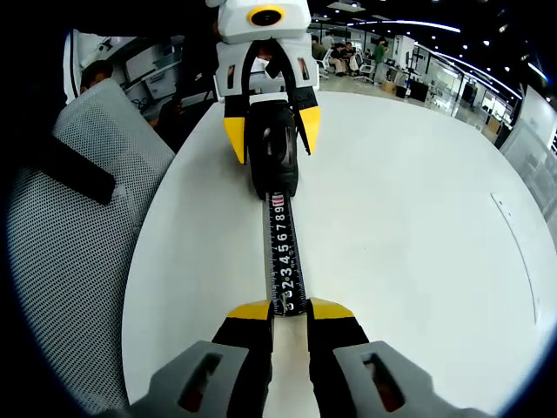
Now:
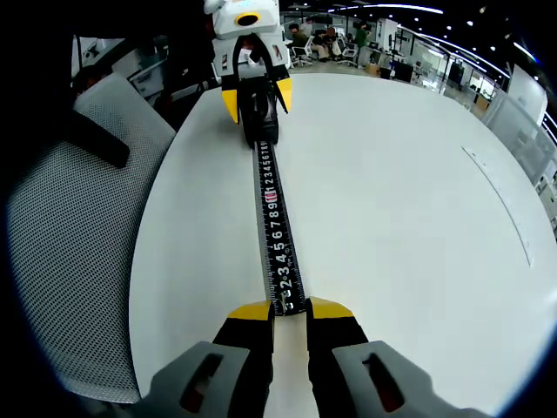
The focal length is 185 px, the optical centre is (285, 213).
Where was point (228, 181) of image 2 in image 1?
[228, 247]
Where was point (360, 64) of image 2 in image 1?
[377, 81]
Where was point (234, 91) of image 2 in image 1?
[241, 120]
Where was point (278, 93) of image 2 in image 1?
[301, 127]
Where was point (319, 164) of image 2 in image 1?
[346, 232]
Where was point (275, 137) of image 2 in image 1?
[293, 188]
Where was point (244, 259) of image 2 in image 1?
hidden
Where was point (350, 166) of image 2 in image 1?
[382, 237]
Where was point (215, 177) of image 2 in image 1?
[212, 236]
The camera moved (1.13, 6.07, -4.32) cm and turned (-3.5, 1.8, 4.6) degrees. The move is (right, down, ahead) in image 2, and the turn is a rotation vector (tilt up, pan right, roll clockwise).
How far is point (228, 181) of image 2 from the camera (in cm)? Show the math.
Match in image 1: (228, 247)
Lens distortion: small
Corrected for the turn = (228, 247) rotated by (3.5, -1.8, -4.6) degrees = (225, 240)
Shift in y = 240 - 181 = 59 px
Pixels from centre = 240 - 213 = 27 px
Depth = (focal length × move down - pixels from centre × move ahead) / shift = (185 × 6.07 - 27 × (-4.32)) / 59 = (1122.95 - (-116.64)) / 59 = 1239.59 / 59 = 21.0 cm
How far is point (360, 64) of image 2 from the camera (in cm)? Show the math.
Match in image 1: (377, 81)
Lens distortion: too large to triangulate
Estimated depth ≈ 313.3 cm
